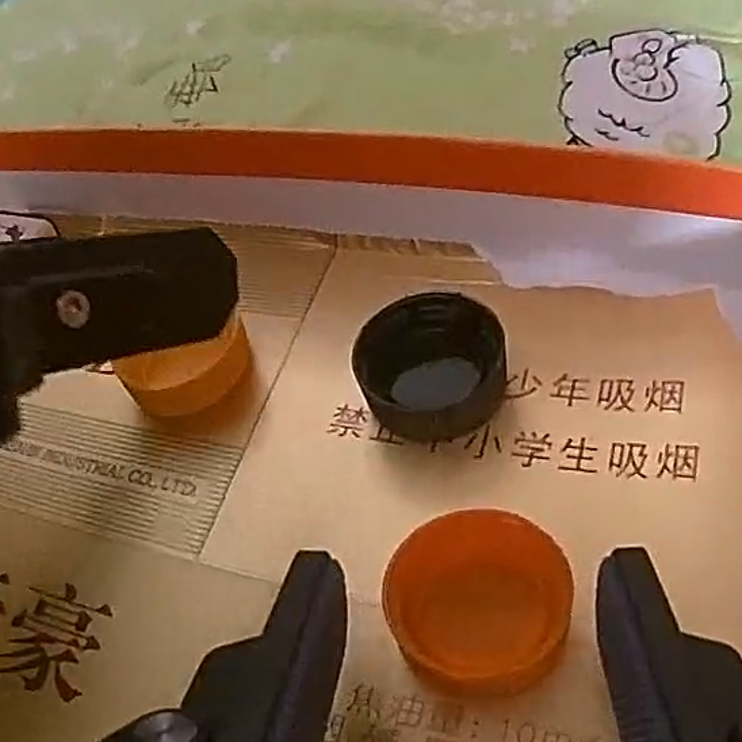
Prompt: width check, the black cap seen at (429, 356) vs 0.67 inches: is it wider
Return JSON.
Response: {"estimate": true}

Prompt: Would you mind estimating how wide the orange cap seen at (474, 595) is in inches? Return JSON.
Response: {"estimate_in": 1.2}

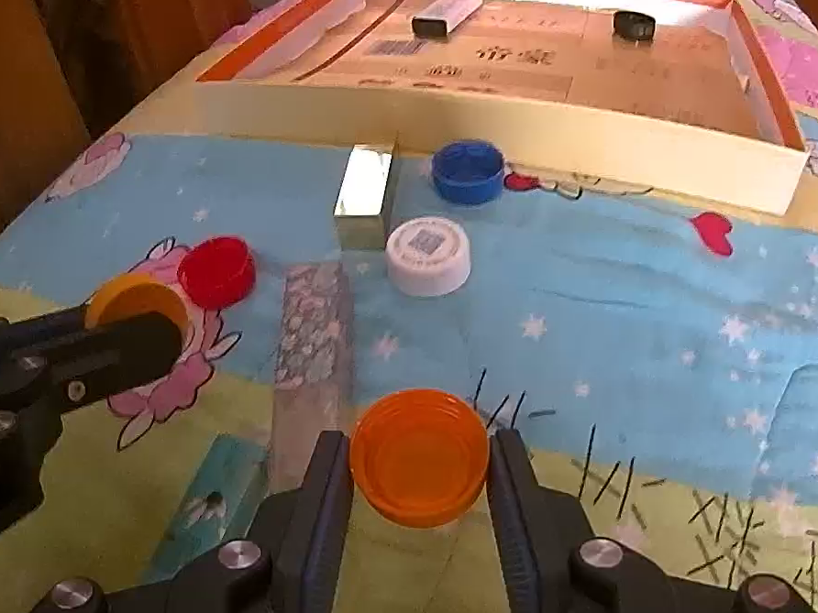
Prompt: width check, the blue cap seen at (466, 167) vs 0.7 inches: is it wider
Return JSON.
Response: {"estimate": true}

